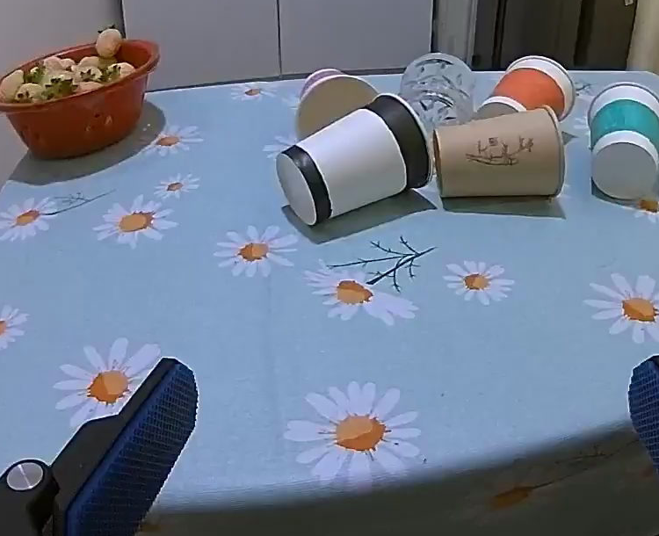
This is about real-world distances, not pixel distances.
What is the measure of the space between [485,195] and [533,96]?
0.12m

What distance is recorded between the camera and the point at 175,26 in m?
1.55

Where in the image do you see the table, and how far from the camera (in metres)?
(257, 416), 0.254 metres

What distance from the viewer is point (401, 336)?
11.45 inches

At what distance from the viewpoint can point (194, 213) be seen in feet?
1.30

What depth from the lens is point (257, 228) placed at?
0.38 metres

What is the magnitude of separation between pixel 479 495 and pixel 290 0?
1.62m

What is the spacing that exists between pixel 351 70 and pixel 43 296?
1.57 metres

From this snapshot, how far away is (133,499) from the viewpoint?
87mm

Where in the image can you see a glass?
(438, 83)

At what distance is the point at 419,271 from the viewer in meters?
0.33

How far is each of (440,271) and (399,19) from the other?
1.53 m

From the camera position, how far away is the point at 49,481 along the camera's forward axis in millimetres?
73

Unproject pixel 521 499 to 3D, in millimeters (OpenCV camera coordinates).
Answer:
(95, 123, 252)

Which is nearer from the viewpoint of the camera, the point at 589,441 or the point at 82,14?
the point at 589,441

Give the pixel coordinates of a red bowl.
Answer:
(76, 116)

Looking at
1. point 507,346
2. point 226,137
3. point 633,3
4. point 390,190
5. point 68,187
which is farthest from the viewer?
point 633,3

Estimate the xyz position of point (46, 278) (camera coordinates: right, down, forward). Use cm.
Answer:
(-19.7, 1.2, 34.0)

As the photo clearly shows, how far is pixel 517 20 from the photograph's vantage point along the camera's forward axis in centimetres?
119.8

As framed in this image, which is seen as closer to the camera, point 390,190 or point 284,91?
point 390,190
